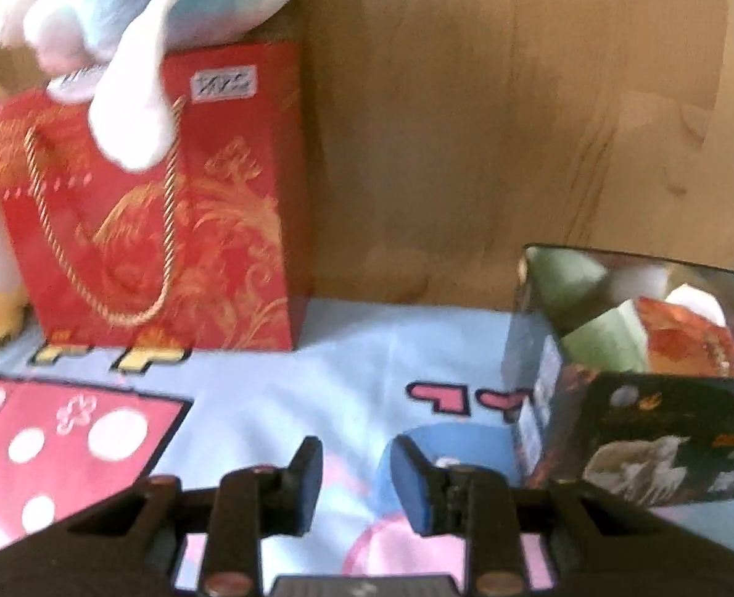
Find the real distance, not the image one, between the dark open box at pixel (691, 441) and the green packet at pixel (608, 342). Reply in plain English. Straight-line distance, the dark open box at pixel (691, 441) to the green packet at pixel (608, 342): 7.9 centimeters.
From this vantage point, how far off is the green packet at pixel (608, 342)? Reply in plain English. From the lens, the green packet at pixel (608, 342) is about 22.6 centimeters away.
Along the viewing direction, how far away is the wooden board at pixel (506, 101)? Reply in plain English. From the viewpoint of this photo, the wooden board at pixel (506, 101) is 30.6 centimeters away.
